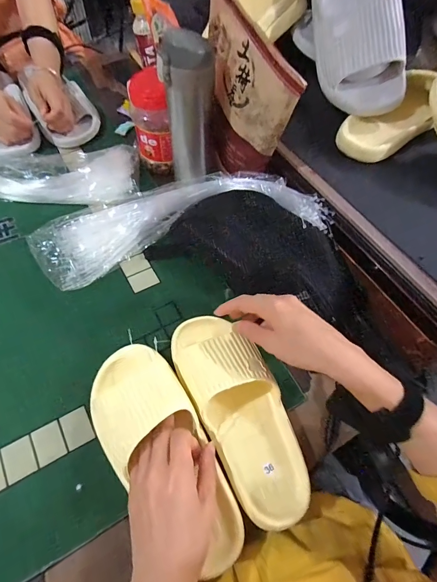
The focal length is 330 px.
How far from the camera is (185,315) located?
44.6 centimetres

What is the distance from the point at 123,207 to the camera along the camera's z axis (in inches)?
19.22

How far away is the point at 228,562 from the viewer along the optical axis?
0.30 metres

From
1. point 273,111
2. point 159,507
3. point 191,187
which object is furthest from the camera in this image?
point 191,187

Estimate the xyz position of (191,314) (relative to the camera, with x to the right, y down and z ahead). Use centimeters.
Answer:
(-3.8, 3.3, 44.6)

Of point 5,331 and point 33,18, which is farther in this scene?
point 33,18

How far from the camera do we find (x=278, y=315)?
33.5 cm

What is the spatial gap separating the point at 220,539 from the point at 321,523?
0.13 m

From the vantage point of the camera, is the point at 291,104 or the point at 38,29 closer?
the point at 291,104

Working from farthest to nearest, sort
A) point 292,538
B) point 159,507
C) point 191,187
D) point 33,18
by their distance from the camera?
point 33,18 > point 191,187 > point 292,538 > point 159,507

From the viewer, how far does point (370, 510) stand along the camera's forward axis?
392 millimetres

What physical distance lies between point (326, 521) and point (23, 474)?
0.33 meters

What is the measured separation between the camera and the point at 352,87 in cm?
46.1

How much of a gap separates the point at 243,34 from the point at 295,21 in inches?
8.79

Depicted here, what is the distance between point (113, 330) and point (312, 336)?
0.845ft

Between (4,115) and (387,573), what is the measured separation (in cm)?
83.1

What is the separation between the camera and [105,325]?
0.43 metres

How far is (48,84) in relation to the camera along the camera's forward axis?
0.57 metres

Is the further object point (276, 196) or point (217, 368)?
point (276, 196)

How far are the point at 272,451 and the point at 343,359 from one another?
135 mm

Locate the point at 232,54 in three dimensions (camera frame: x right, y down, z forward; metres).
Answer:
(0.017, -0.287, 0.396)

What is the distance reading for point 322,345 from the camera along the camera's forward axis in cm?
31.4

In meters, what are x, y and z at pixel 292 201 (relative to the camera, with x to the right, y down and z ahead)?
(0.102, -0.122, 0.446)
